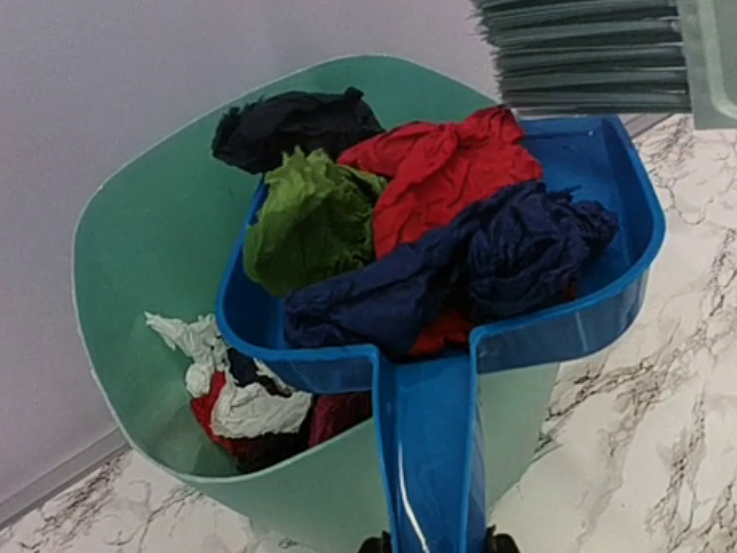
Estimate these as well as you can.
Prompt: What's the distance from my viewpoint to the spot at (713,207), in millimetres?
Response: It's about 502 mm away.

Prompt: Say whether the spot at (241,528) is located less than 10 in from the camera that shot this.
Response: nope

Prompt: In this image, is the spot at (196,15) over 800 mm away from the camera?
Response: nope

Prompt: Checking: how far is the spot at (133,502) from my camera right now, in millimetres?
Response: About 426 mm from the camera.

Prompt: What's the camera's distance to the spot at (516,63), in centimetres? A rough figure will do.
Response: Close to 15 cm.

